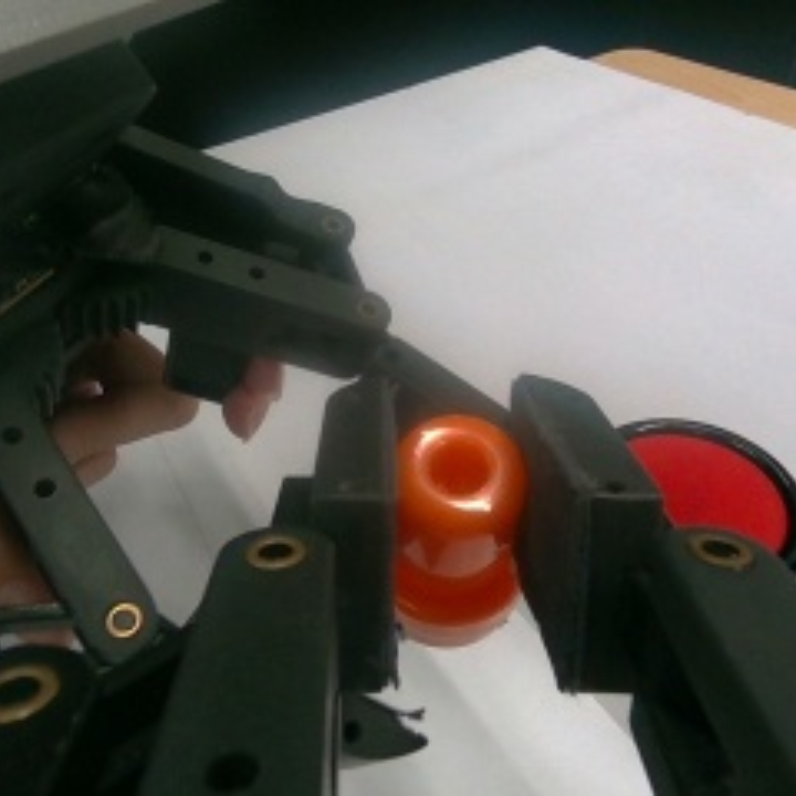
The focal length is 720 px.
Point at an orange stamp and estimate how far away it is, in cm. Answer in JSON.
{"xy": [452, 529], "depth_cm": 8.8}
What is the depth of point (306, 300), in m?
0.14
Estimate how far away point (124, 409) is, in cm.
17.2
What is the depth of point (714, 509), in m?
0.21
